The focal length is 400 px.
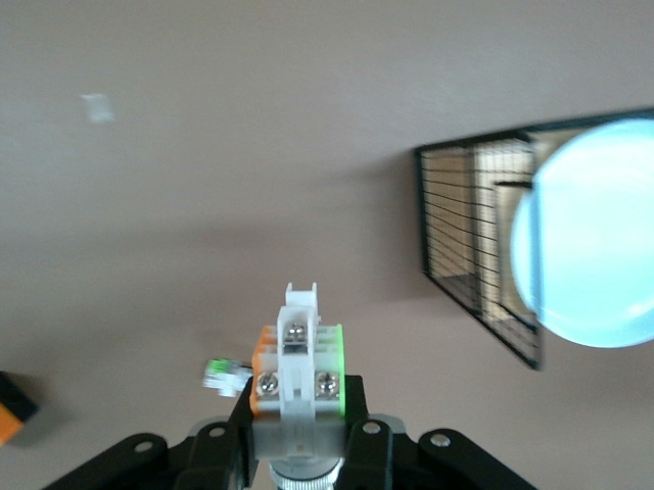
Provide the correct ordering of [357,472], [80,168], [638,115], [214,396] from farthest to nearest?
[214,396] → [80,168] → [638,115] → [357,472]

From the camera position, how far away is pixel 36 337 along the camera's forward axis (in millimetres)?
482

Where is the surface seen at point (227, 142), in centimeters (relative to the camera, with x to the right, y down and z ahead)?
(-11.7, -12.2, 45.0)

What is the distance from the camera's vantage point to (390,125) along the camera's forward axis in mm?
458

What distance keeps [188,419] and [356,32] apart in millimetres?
519

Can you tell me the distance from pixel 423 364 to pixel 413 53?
0.384 m

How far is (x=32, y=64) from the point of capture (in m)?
0.420

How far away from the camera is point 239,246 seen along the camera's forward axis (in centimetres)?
47.6

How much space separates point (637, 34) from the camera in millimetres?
455

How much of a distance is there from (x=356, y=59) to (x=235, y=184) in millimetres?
196

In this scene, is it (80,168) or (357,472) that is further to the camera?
(80,168)

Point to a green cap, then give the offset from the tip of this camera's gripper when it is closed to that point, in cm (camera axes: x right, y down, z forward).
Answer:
[226, 375], offset (-11.4, 8.8, 30.7)

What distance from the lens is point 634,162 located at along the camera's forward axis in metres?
0.315

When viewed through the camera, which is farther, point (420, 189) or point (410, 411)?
point (410, 411)

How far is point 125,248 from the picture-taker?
46.7cm

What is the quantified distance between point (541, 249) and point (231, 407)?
419 millimetres

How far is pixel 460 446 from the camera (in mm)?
106

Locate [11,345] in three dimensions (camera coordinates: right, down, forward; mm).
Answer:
(-391, 118, 482)
